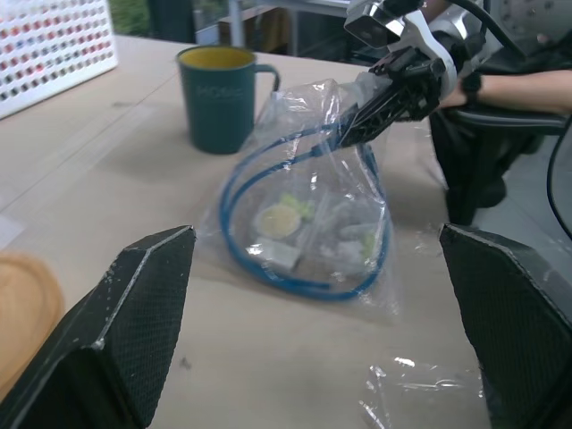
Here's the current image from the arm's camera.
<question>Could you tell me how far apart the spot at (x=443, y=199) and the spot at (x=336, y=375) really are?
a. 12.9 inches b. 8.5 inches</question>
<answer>b</answer>
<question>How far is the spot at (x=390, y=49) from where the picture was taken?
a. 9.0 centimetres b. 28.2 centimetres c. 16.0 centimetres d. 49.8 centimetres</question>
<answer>b</answer>
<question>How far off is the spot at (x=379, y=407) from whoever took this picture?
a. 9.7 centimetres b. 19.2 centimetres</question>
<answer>b</answer>
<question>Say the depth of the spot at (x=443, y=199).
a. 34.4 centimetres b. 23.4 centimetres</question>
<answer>a</answer>
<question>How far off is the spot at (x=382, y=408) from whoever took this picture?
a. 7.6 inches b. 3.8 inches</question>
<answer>a</answer>
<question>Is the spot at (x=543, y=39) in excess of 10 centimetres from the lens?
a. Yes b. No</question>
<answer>a</answer>
